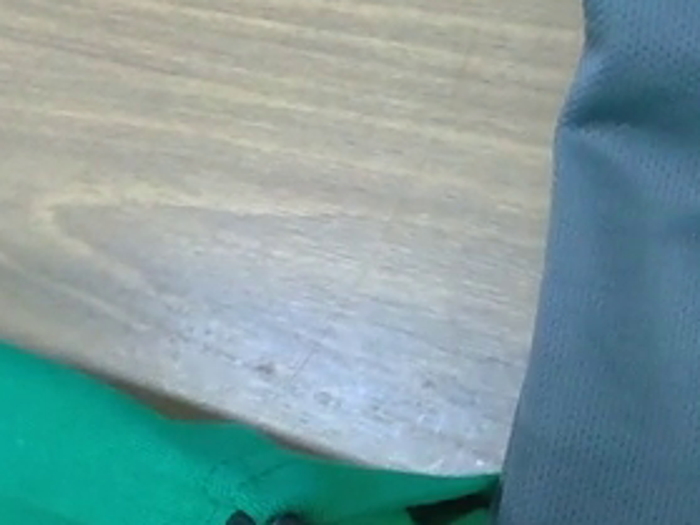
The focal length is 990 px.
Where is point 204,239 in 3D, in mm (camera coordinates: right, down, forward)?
(-40, -6, 273)

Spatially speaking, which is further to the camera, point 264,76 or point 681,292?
point 264,76

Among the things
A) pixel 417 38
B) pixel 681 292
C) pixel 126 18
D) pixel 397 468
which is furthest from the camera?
pixel 126 18

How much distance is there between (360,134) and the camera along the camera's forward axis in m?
0.262

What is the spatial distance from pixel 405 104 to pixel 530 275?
0.057 meters

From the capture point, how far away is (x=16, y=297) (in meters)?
0.296

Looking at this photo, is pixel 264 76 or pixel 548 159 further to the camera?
pixel 264 76

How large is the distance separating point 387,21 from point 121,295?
4.08 inches

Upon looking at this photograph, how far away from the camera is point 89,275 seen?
0.940 ft

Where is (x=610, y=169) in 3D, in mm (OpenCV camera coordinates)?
(46, -16, 182)

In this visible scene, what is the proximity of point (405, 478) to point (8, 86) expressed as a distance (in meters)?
0.193

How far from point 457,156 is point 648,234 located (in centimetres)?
7.8

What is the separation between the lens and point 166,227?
27.9 centimetres

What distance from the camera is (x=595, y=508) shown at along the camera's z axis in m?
0.169

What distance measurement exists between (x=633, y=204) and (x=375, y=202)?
87 mm

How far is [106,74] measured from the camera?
30.3 centimetres

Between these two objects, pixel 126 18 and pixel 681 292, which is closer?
pixel 681 292

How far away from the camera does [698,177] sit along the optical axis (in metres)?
0.179

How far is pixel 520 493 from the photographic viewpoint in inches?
6.95

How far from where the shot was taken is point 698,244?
17.7cm

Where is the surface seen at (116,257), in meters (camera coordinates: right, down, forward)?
(-0.067, -0.001, 0.284)

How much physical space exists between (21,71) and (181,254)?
0.303 feet

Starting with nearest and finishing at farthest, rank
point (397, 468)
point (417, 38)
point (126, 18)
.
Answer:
point (397, 468), point (417, 38), point (126, 18)
